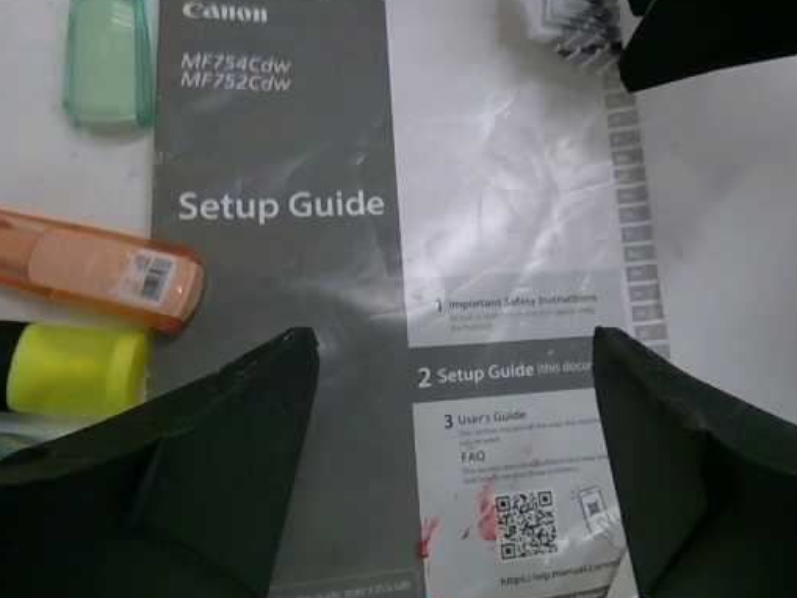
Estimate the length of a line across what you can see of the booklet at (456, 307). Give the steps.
Actual span ≈ 18.0 cm
Edges: (203, 305), (662, 309)
Span in pixels = sqrt((662 - 203)^2 + (309 - 305)^2) = 459 px
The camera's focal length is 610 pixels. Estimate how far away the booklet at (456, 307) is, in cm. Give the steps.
Distance = focal length * actual span / span in pixels = 610 * 18.0 / 459 = 23.9 cm
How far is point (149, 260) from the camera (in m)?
0.198
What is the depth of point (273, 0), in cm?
24.9
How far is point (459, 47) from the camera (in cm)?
26.8
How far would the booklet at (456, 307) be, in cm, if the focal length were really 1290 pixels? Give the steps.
Distance = focal length * actual span / span in pixels = 1290 * 18.0 / 459 = 50.6 cm
